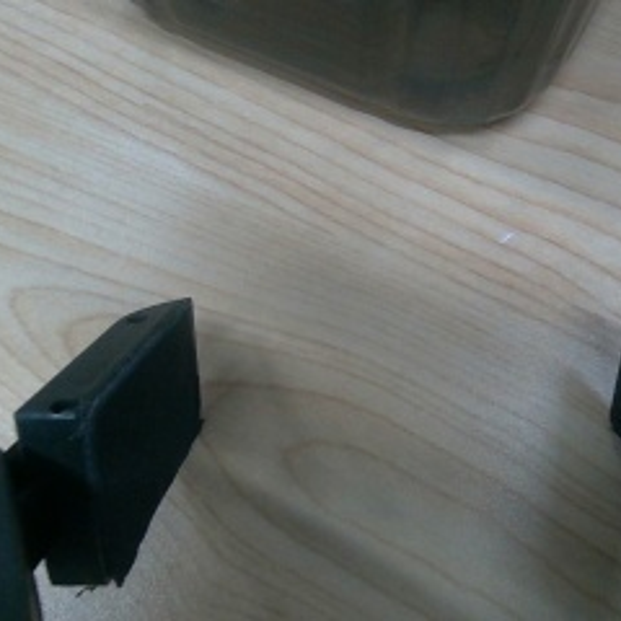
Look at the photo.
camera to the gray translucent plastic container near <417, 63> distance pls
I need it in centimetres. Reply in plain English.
Roughly 13.1 centimeters.

